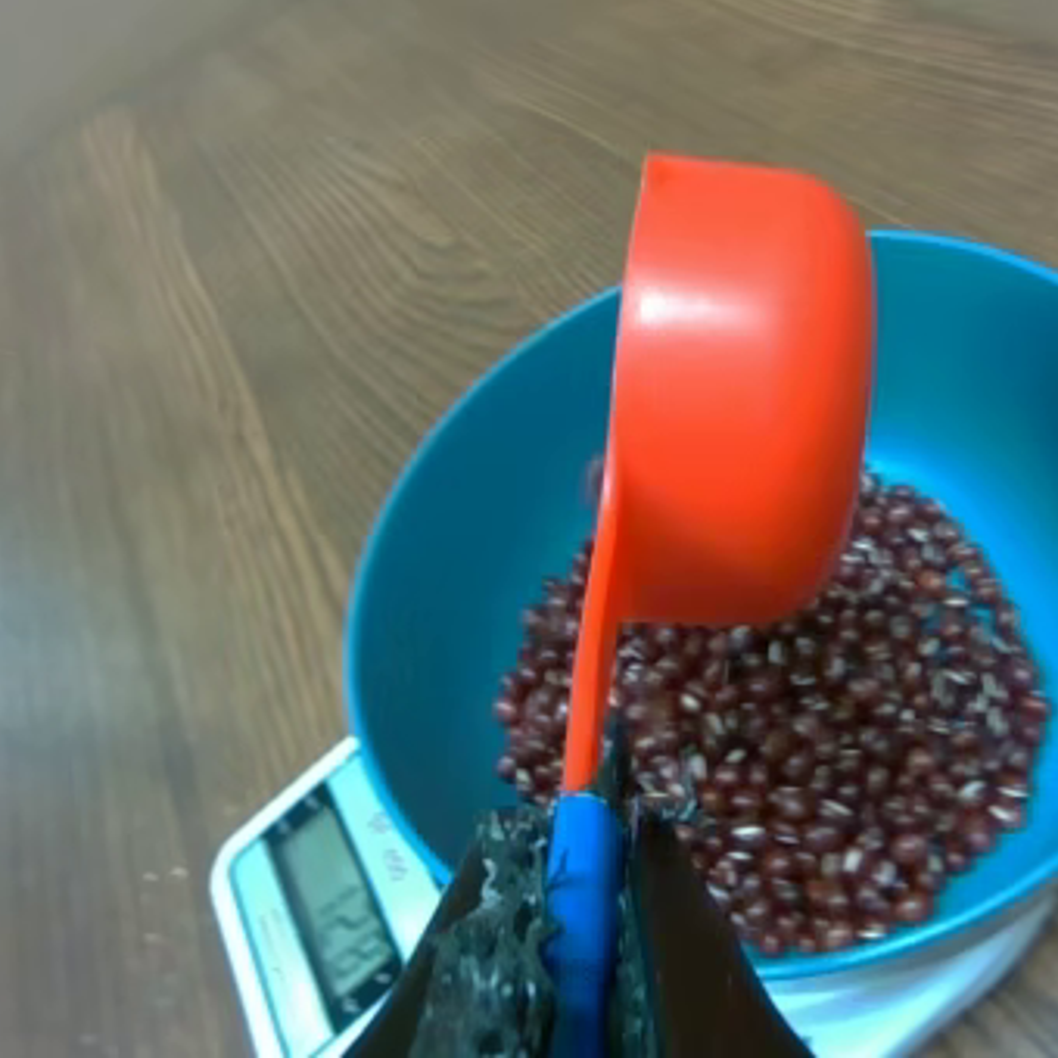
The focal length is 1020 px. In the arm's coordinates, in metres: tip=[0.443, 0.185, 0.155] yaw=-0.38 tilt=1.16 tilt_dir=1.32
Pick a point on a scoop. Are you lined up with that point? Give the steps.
Scoop: at (745, 325)
Going straight down, the gripper lands: below the image
Offset right in the image ≈ 0.020 m
Offset up in the image ≈ 0.058 m
Image right, in the arm's axes = (cos(yaw), sin(yaw)) = (cos(-0.38), sin(-0.38)) = (0.929, -0.371)
Image up, in the arm's axes = (-sin(yaw), cos(yaw)) = (0.371, 0.929)
Move = offset right × image right + offset up × image up = 0.020 × (0.929, -0.371) + 0.058 × (0.371, 0.929) = (0.040, 0.046) m
Target = tip + move = (0.443, 0.185) + (0.040, 0.046) = (0.483, 0.231) m
Length of the move = √(0.040² + 0.046²) = 0.061 m
Lined up (within 0.02 m)? 0.061 ≥ 0.02, so no
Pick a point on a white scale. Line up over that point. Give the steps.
White scale: at (322, 888)
Going straight down, the gripper lands: below the image
Offset right in the image ≈ -0.125 m
Offset up in the image ≈ 0.061 m
Image right, in the arm's axes = (cos(yaw), sin(yaw)) = (cos(-0.38), sin(-0.38)) = (0.929, -0.371)
Image up, in the arm's axes = (-sin(yaw), cos(yaw)) = (0.371, 0.929)
Move = offset right × image right + offset up × image up = -0.125 × (0.929, -0.371) + 0.061 × (0.371, 0.929) = (-0.093, 0.103) m
Target = tip + move = (0.443, 0.185) + (-0.093, 0.103) = (0.350, 0.288) m
Length of the move = √((-0.093)² + 0.103²) = 0.139 m
Already lined up (within 0.02 m)? 0.139 ≥ 0.02, so no
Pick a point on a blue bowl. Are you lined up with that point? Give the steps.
Blue bowl: at (1040, 424)
Going straight down, the gripper lands: below the image
Offset right in the image ≈ 0.073 m
Offset up in the image ≈ 0.123 m
Image right, in the arm's axes = (cos(yaw), sin(yaw)) = (cos(-0.38), sin(-0.38)) = (0.929, -0.371)
Image up, in the arm's axes = (-sin(yaw), cos(yaw)) = (0.371, 0.929)
Move = offset right × image right + offset up × image up = 0.073 × (0.929, -0.371) + 0.123 × (0.371, 0.929) = (0.113, 0.087) m
Target = tip + move = (0.443, 0.185) + (0.113, 0.087) = (0.556, 0.272) m
Length of the move = √(0.113² + 0.087²) = 0.143 m
Lined up (within 0.02 m)? 0.143 ≥ 0.02, so no
